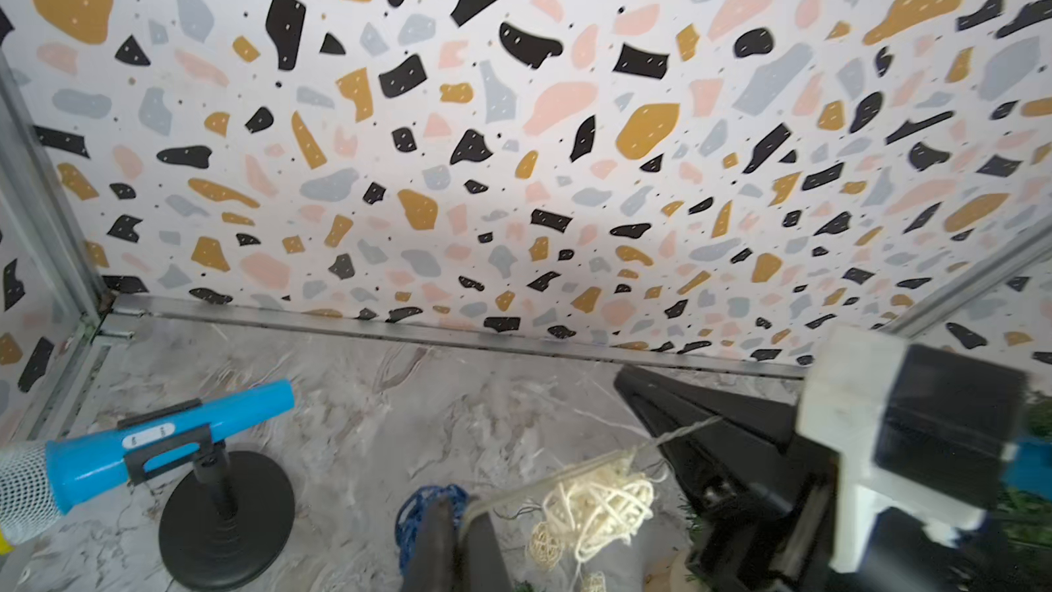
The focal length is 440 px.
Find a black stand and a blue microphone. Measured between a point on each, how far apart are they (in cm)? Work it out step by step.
Black stand: at (225, 525), depth ≈ 40.0 cm
Blue microphone: at (5, 492), depth ≈ 21.9 cm
Offset in the image plane ≈ 11.4 cm
Depth offset = 40.0 − 21.9 = 18.1 cm
Straight-line distance = √(offset in the image plane² + depth offset²) = √(11.4² + 18.1²) = 21.4 cm
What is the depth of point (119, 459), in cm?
25.0
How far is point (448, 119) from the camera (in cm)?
41.3
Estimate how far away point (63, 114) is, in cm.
36.7
